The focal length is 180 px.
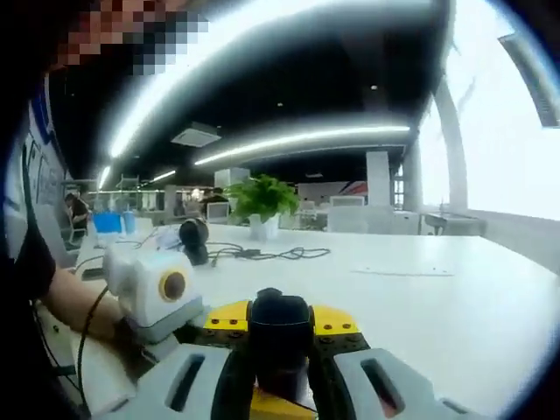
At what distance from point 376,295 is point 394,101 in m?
3.496

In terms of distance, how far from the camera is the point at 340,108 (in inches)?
113.39

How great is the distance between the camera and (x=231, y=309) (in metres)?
0.090

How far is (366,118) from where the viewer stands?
3.160 metres

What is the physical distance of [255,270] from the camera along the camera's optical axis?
1.601ft

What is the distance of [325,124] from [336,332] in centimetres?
406.0

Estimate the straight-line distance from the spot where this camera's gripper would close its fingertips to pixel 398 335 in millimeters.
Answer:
193

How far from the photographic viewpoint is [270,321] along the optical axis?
82 mm

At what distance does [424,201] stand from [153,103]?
5356 millimetres

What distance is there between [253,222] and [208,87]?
98.54 inches

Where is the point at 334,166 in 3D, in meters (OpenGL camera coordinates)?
(1.323, 1.418, -5.072)

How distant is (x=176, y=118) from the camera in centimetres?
270.1

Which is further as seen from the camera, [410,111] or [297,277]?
[410,111]

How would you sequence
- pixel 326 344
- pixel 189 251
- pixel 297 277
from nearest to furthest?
1. pixel 326 344
2. pixel 297 277
3. pixel 189 251

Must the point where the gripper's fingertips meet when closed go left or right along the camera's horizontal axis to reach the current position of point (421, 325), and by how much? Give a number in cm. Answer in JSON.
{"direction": "right", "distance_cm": 19.4}

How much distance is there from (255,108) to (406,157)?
14.077 feet

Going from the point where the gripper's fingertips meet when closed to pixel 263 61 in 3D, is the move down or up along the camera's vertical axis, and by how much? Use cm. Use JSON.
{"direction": "up", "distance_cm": 204.1}

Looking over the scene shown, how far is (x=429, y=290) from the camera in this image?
0.957ft

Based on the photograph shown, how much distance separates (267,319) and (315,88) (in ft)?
10.169

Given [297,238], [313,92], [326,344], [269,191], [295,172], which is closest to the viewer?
[326,344]

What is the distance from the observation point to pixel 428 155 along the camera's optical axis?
2678 mm

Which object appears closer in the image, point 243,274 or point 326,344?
point 326,344

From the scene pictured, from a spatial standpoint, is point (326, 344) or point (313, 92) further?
point (313, 92)

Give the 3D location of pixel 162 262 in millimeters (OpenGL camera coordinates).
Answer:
(-104, -38, -124)

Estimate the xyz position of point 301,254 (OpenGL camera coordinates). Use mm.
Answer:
(46, -135, -645)

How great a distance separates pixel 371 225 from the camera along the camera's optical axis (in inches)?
52.72

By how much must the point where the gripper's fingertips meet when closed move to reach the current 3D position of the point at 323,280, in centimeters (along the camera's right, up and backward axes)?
(7.2, -9.8, -29.1)
